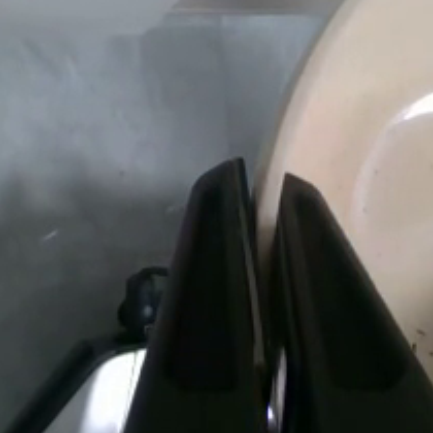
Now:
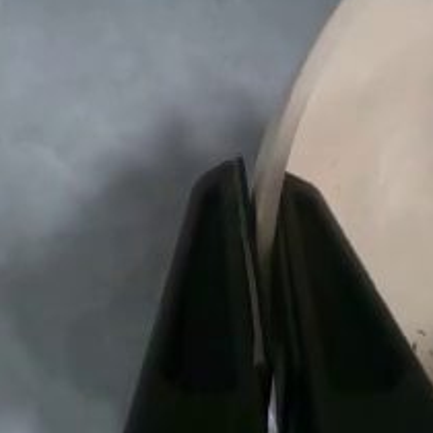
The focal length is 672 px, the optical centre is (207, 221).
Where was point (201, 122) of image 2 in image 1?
[38, 181]
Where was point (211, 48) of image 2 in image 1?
[49, 116]
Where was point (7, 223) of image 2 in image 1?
out of view
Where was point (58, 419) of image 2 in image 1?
out of view
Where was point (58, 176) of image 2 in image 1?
out of view
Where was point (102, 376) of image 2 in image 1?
out of view
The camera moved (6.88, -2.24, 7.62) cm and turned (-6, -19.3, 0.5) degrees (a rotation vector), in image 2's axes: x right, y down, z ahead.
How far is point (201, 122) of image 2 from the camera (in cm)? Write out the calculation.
Match in image 1: (38, 181)
Lens distortion: small
Without the rotation = (38, 181) rotated by (6, 19.3, -0.5) degrees = (267, 112)
Disparity in x = 267 - 201 = 66 px
Pixels from centre = 267 - 207 = 60 px
Depth = (focal length * move right - pixels from centre * move ahead) / disparity = (672 * 6.88 - 60 * 7.62) / 66 = (4623.36 - 457.2) / 66 = 4166.16 / 66 = 63.1 cm
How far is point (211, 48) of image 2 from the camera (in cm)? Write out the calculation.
Match in image 1: (49, 116)
Lens distortion: small
Without the rotation = (49, 116) rotated by (6, 19.3, -0.5) degrees = (277, 45)
Disparity in x = 277 - 211 = 66 px
Pixels from centre = 277 - 207 = 70 px
Depth = (focal length * move right - pixels from centre * move ahead) / disparity = (672 * 6.88 - 70 * 7.62) / 66 = (4623.36 - 533.4) / 66 = 4089.96 / 66 = 62.0 cm
